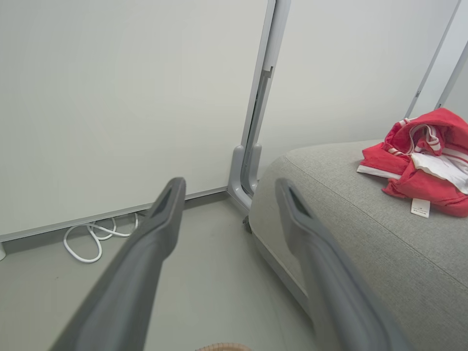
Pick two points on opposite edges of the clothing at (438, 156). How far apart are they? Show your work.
Physical span ≈ 15.4 cm
Endpoints: (408, 197), (464, 122)
Span in pixels = √((464 - 408)² + (197 - 122)²) = 94 px
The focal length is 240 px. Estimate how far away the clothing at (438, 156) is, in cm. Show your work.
Depth = focal length × physical span / span in pixels = 240 × 15.4 / 94 = 39.3 cm
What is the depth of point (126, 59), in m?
0.510
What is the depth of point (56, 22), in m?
0.418
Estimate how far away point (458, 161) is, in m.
0.391
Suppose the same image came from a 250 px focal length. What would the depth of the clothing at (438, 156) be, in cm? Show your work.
Depth = focal length × physical span / span in pixels = 250 × 15.4 / 94 = 41.0 cm
